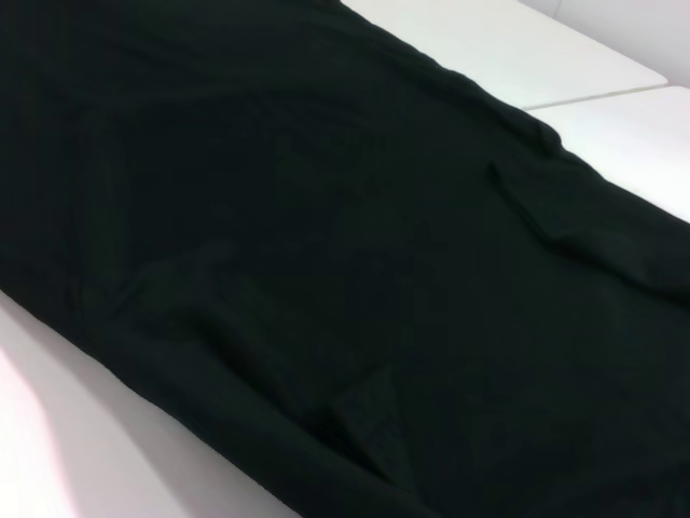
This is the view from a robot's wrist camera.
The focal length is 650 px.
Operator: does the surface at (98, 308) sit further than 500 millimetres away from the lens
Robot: No
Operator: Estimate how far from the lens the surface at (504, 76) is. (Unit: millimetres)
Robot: 727 millimetres
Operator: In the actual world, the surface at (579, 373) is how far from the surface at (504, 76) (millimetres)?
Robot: 460 millimetres
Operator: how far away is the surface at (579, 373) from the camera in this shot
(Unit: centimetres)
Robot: 35 centimetres
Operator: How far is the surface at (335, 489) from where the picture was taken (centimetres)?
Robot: 26 centimetres
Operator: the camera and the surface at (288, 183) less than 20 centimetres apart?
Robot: No
